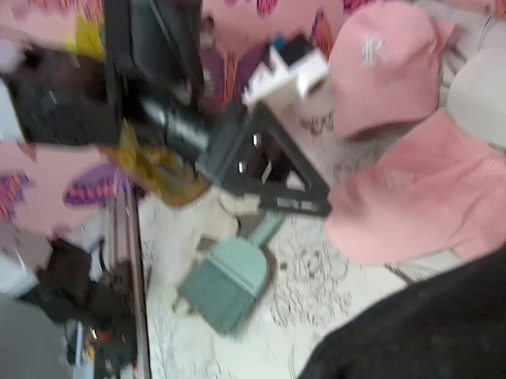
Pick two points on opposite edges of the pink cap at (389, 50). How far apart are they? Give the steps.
Actual span ≈ 19.8 cm
Edges: (374, 126), (400, 0)
Span in the image = sqrt((400 - 374)^2 + (126 - 0)^2) = 129 px
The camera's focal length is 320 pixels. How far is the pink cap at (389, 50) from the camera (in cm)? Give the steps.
Depth = focal length * actual span / span in the image = 320 * 19.8 / 129 = 49.1 cm
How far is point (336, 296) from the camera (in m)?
0.388
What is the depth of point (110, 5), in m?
0.236
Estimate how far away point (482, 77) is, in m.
0.430
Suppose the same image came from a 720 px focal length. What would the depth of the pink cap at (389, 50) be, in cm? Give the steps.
Depth = focal length * actual span / span in the image = 720 * 19.8 / 129 = 110.5 cm
